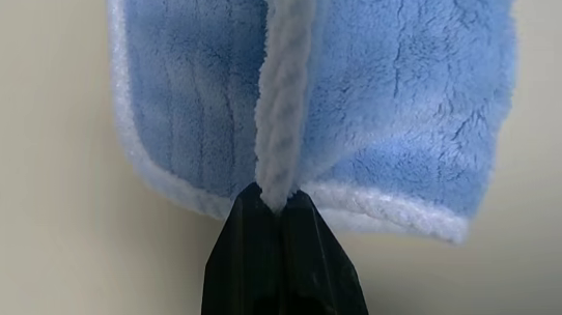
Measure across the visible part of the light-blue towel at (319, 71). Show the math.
Actual span: about 11.8 cm
Edges: (113, 71), (513, 71)
Span in pixels = 513 - 113 = 400 px
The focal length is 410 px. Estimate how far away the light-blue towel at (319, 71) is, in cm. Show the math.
Depth = focal length * actual span / span in pixels = 410 * 11.8 / 400 = 12.1 cm
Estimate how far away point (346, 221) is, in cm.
12.5
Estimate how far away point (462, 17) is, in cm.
10.5
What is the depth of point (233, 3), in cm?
11.8
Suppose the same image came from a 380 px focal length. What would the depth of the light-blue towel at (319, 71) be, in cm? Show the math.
Depth = focal length * actual span / span in pixels = 380 * 11.8 / 400 = 11.2 cm
